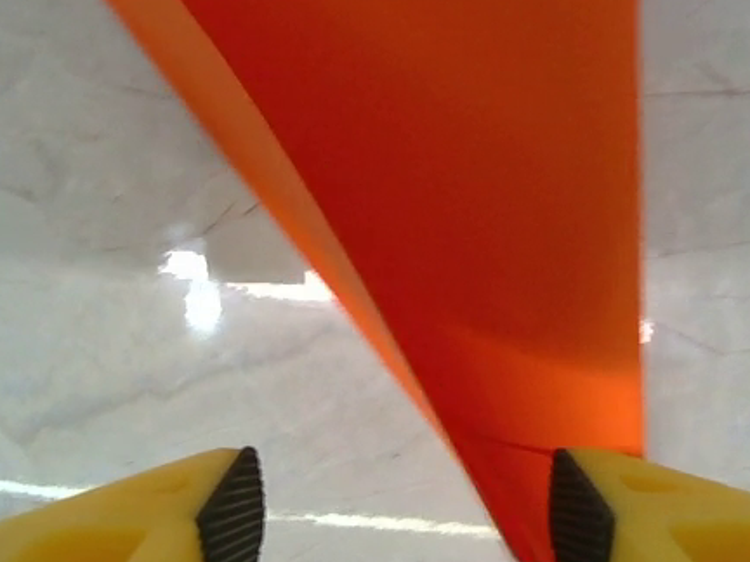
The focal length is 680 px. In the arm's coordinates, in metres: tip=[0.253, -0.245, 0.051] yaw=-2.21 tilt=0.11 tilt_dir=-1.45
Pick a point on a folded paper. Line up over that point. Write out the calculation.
Folded paper: pixel (443, 120)
Going straight down, the gripper lands at: (386, 351)
Gap right in the image ≈ 0.009 m
Gap up in the image ≈ 0.043 m
Image right, in the arm's axes = (cos(yaw), sin(yaw)) = (cos(-2.21), sin(-2.21)) = (-0.597, -0.803)
Image up, in the arm's axes = (-sin(yaw), cos(yaw)) = (0.803, -0.597)
Move = gap right × image right + gap up × image up = 0.009 × (-0.597, -0.803) + 0.043 × (0.803, -0.597) = (0.029, -0.033) m
New position = tip + move = (0.253, -0.245) + (0.029, -0.033) = (0.282, -0.278) m
Length of the move = √(0.029² + (-0.033)²) = 0.044 m
Lined up to begin with (within 0.02 m)? 0.044 ≥ 0.02, so no
